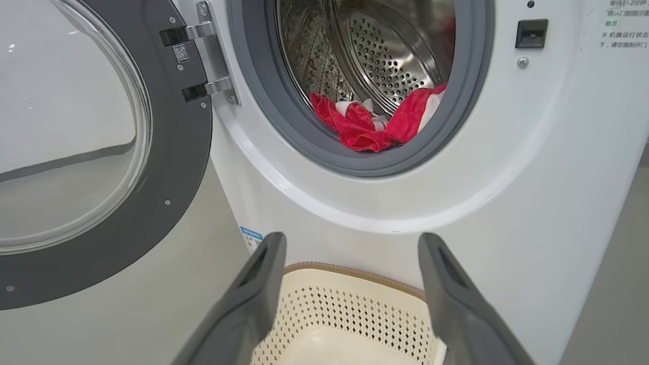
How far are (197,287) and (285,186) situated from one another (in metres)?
0.400

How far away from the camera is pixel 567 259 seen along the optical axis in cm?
32.6

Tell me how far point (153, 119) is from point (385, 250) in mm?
366

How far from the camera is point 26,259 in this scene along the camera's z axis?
0.403 m

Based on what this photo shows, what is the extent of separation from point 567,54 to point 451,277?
27.6 cm

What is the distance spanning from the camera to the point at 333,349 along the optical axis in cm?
57.3

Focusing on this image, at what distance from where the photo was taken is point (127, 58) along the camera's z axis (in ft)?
1.399

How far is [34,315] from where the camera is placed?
2.559 feet

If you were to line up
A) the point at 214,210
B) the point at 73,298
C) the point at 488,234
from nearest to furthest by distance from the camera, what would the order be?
the point at 488,234
the point at 73,298
the point at 214,210

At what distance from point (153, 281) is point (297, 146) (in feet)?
1.896

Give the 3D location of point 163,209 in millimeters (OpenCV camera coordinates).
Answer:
(-238, 40, 497)

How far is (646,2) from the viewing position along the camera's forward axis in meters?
0.216

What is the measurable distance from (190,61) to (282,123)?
149 mm

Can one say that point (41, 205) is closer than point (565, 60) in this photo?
No

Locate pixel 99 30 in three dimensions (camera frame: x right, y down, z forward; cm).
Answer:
(-25.8, -17.3, 40.3)

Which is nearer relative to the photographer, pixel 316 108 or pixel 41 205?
pixel 41 205

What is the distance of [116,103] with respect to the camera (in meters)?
0.432

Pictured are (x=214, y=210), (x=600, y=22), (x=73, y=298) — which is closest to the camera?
(x=600, y=22)

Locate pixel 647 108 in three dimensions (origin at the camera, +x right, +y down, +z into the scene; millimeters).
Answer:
(244, -57, 239)

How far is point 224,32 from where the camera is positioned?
499mm

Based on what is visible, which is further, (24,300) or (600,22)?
(24,300)

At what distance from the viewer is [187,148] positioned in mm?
505

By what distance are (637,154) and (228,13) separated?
487mm
